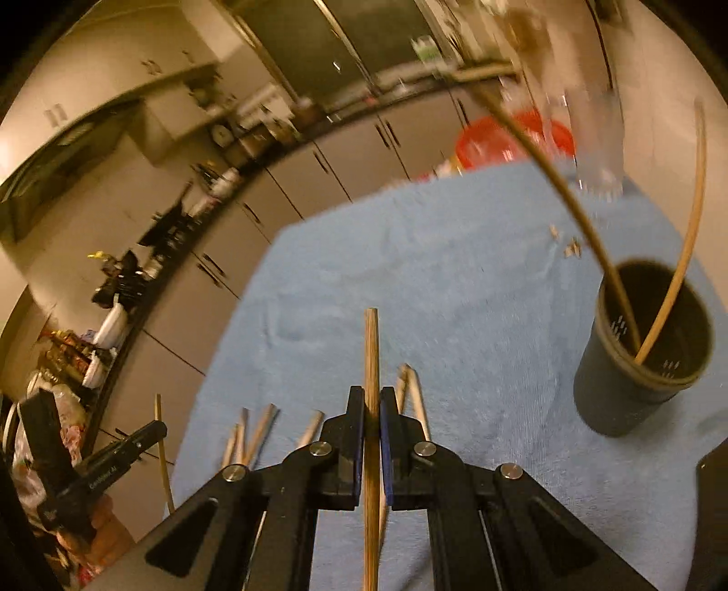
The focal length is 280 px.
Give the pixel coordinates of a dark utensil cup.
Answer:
(646, 364)

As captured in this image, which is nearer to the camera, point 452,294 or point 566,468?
point 566,468

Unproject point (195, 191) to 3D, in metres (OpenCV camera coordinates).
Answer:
(-1.129, -0.857, 1.449)

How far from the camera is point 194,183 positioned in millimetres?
1433

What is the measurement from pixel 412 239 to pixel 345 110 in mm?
1538

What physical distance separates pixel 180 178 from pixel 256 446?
6.079ft

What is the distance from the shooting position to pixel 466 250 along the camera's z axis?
0.30 meters

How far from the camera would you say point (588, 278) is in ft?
0.67

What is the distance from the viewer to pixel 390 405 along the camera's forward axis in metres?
0.10

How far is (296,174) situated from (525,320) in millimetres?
1532

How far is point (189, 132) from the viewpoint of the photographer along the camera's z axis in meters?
1.13

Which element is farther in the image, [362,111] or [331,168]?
[331,168]

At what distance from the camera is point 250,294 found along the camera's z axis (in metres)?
0.47

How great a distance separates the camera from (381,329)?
290 mm

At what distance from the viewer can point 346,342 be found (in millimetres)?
301

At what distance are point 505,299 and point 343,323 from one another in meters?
0.18

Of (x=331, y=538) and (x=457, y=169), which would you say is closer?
(x=331, y=538)

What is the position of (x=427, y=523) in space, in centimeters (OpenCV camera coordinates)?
(4.4, 14.8, 15.9)
